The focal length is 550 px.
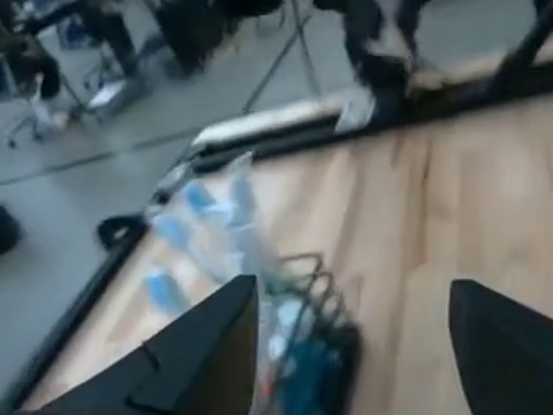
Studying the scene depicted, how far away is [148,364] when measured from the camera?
0.230ft

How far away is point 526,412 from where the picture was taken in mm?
75

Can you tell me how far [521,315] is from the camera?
85mm

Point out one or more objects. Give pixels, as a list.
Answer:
- caddy [298,352]

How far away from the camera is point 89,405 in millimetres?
61

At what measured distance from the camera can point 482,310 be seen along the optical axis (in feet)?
0.29

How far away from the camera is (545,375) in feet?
0.23

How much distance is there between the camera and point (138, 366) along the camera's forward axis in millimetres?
70

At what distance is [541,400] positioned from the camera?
2.79 inches
